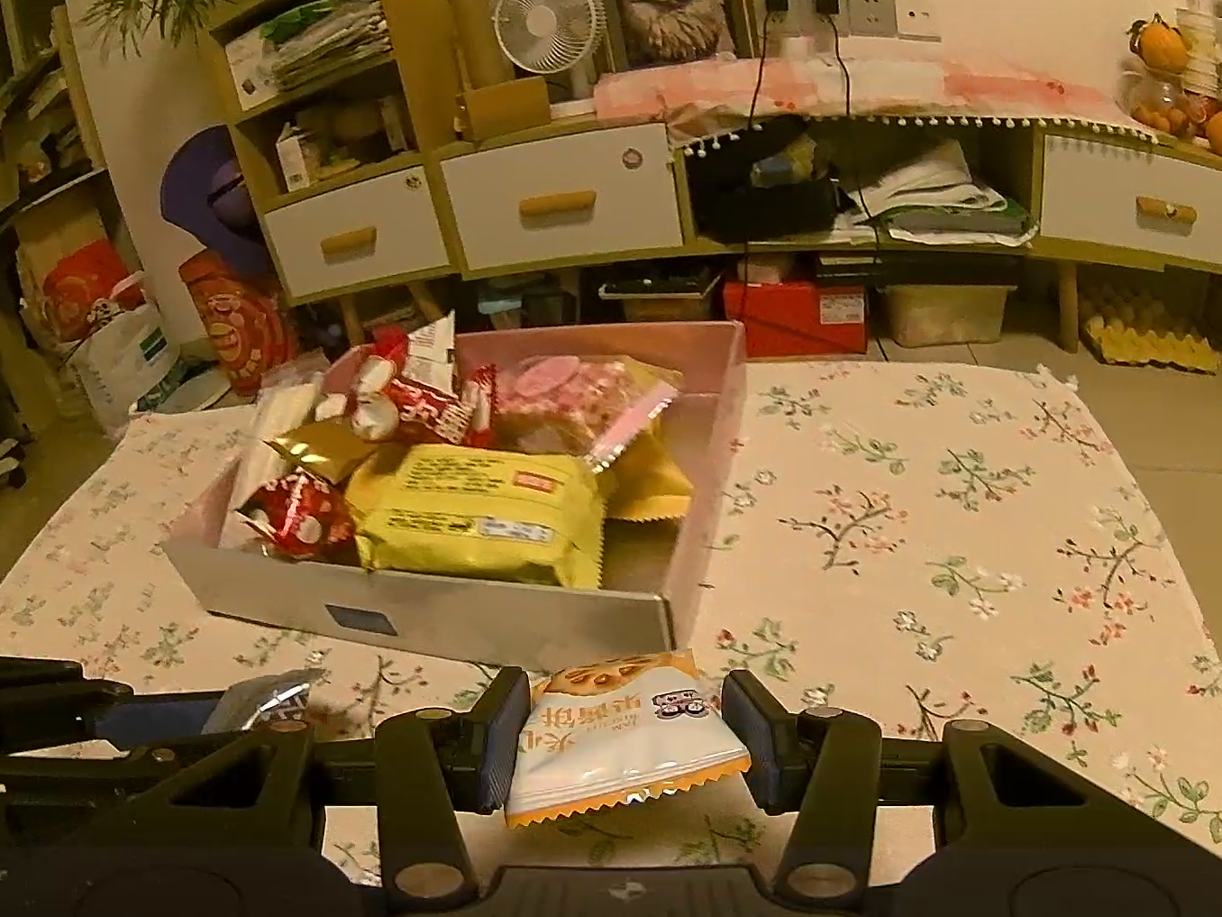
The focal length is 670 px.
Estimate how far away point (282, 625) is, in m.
0.271
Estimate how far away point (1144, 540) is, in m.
0.229
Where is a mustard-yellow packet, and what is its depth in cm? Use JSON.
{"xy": [458, 511], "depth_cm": 21.9}
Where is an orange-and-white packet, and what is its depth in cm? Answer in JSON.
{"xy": [633, 728], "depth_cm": 11.9}
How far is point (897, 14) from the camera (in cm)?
82.8
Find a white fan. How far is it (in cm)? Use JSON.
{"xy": [548, 15], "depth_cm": 81.9}
